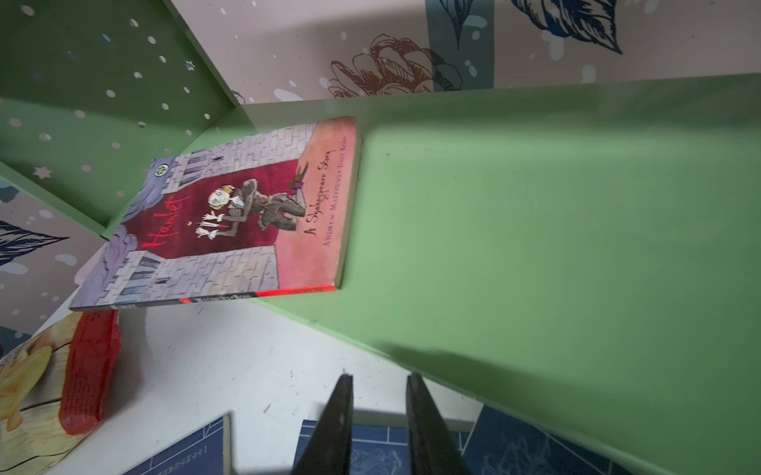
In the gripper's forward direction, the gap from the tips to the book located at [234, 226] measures 100 mm.
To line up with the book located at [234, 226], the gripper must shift left.
